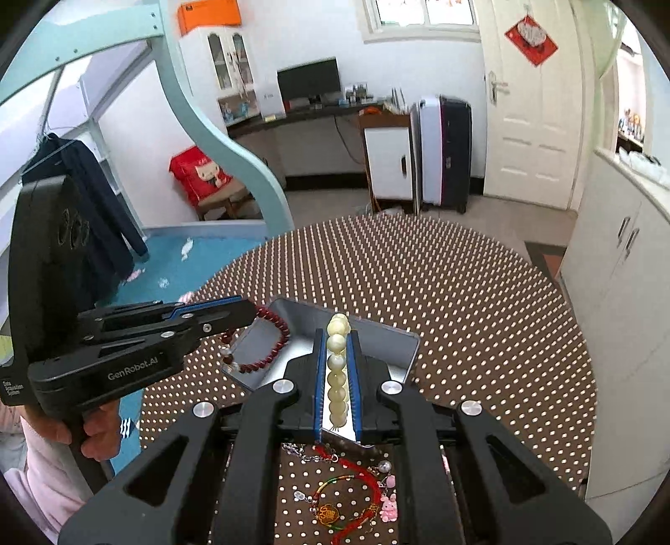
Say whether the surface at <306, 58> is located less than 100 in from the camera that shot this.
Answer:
yes
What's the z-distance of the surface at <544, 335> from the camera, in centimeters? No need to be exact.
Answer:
It's 21 cm away.
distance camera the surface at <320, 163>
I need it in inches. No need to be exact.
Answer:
It's roughly 88 in from the lens.
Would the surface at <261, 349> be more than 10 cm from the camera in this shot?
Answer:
yes
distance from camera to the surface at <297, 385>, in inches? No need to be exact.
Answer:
Approximately 3 in.
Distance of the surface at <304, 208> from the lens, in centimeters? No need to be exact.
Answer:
About 212 cm.
